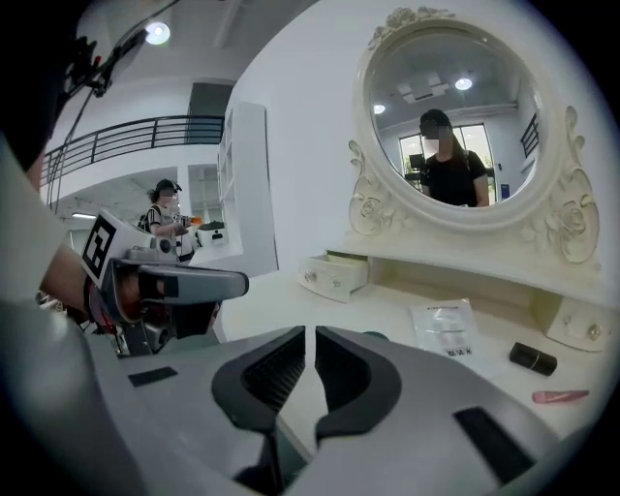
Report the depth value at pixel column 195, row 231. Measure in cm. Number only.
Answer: 202.4
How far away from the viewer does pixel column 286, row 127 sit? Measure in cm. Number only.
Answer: 70.4
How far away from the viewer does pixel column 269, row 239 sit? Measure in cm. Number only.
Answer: 105.6
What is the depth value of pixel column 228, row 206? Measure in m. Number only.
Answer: 1.366
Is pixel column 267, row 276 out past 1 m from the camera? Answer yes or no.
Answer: No.
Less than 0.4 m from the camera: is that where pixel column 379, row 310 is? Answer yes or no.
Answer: Yes.
